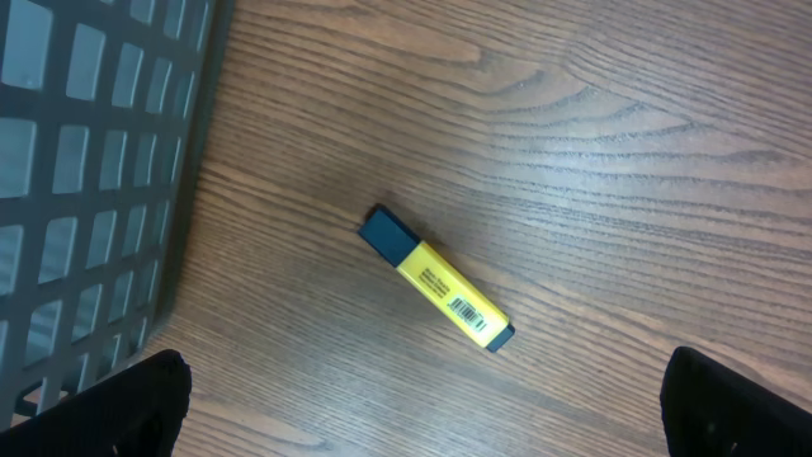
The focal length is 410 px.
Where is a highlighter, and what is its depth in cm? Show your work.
Position in the image: (466, 306)
Edges: (368, 217), (504, 341)
Span in pixels = √((504 - 368)² + (341 - 217)²) = 184 px
Physical span ≈ 11.4 cm
Distance from the camera = focal length · physical span / span in pixels = 410 · 11.4 / 184 = 25.4 cm
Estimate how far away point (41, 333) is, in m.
0.163
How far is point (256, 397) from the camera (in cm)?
29.3
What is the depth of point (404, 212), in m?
0.265
